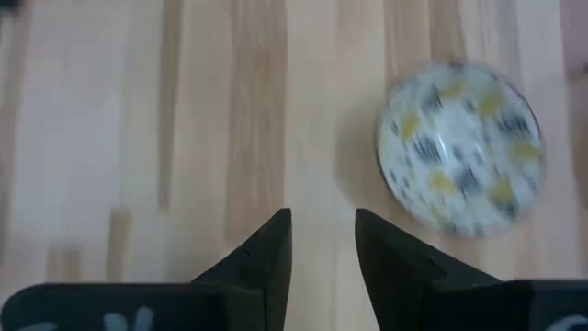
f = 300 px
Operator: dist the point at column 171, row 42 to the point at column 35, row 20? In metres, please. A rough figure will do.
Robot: approx. 0.11 metres
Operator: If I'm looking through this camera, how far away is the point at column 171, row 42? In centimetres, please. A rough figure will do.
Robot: approx. 25 centimetres
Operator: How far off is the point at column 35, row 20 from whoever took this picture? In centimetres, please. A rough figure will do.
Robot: approx. 24 centimetres
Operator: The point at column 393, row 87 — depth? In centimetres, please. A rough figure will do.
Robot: approx. 26 centimetres
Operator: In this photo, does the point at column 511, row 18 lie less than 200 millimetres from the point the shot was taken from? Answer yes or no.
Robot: no
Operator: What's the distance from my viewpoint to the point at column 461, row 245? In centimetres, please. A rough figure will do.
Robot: approx. 25 centimetres
